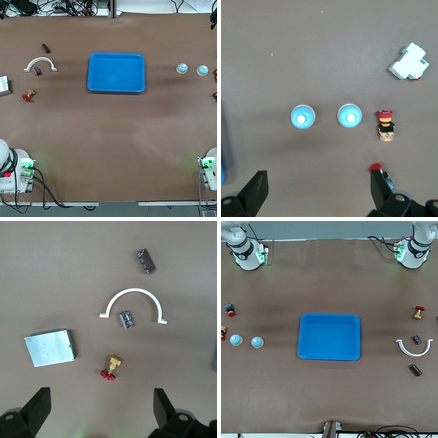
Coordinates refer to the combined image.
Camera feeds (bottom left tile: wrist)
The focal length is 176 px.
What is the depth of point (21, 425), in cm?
9.4
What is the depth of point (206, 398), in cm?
62.0
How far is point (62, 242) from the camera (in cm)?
47.5
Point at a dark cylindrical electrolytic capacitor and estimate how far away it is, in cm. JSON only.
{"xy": [146, 261], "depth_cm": 46.6}
